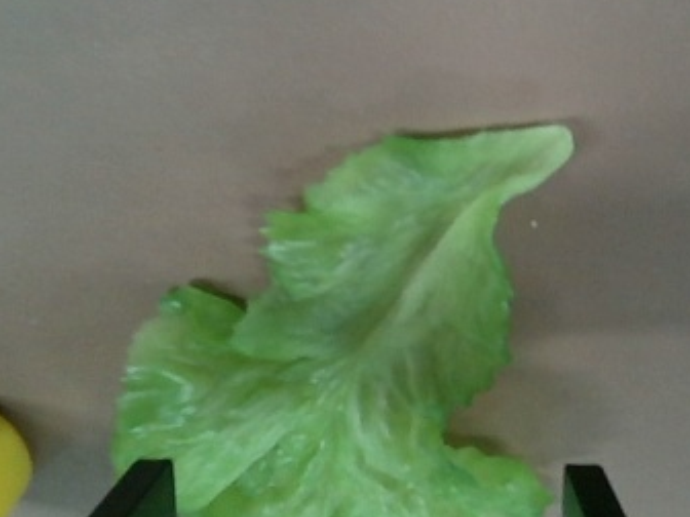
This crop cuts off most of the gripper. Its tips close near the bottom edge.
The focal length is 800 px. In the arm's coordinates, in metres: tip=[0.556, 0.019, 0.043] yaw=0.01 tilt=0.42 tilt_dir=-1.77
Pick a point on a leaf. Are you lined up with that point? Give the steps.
Leaf: at (302, 405)
Going straight down, the gripper lands at: (394, 386)
Error right in the picture: about -0.024 m
Error up in the picture: about -0.014 m
Picture right, in the arm's axes = (cos(yaw), sin(yaw)) = (cos(0.01), sin(0.01)) = (1.000, 0.010)
Picture up, in the arm's axes = (-sin(yaw), cos(yaw)) = (-0.010, 1.000)
Move = error right * picture right + error up * picture up = -0.024 * (1.000, 0.010) + (-0.014) * (-0.010, 1.000) = (-0.024, -0.014) m
Target = tip + move = (0.556, 0.019) + (-0.024, -0.014) = (0.532, 0.005) m
Distance to move = sqrt((-0.024)^2 + (-0.014)^2) = 0.028 m
Lined up (within 0.02 m)? 0.028 >= 0.02, so no
